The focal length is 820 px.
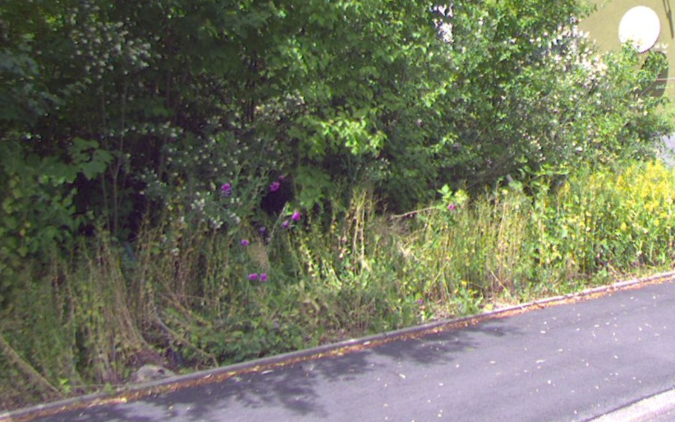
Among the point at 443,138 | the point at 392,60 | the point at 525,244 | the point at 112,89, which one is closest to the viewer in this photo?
the point at 112,89

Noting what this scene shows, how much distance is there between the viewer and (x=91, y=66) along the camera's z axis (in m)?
5.58

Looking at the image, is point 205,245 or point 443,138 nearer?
point 205,245

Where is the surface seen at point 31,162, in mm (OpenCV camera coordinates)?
(-2027, -317, 5574)

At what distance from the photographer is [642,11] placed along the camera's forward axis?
14.2 meters

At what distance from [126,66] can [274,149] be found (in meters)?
2.12

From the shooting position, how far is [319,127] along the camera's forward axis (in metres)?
6.13

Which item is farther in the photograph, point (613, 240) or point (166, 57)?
point (613, 240)

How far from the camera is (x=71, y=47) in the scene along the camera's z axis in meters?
5.66

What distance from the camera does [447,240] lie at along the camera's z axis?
6549mm

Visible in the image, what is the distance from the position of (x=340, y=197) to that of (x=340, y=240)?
1.37ft

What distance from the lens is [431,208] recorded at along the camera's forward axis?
21.6 ft

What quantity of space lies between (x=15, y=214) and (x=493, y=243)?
3745mm

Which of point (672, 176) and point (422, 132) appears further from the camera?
point (672, 176)

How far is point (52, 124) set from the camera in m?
6.58

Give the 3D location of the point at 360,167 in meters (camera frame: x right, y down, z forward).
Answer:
(0.19, -0.36, 6.96)

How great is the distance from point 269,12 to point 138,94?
1.34 m

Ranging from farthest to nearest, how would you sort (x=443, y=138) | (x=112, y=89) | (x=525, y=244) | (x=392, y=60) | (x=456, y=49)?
1. (x=456, y=49)
2. (x=443, y=138)
3. (x=392, y=60)
4. (x=525, y=244)
5. (x=112, y=89)

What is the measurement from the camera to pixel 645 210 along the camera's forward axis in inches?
314

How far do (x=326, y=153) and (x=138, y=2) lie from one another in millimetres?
2019

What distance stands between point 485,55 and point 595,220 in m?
2.22

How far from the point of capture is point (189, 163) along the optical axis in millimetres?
6053

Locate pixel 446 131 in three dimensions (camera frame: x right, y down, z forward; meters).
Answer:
(1.11, -0.77, 8.22)
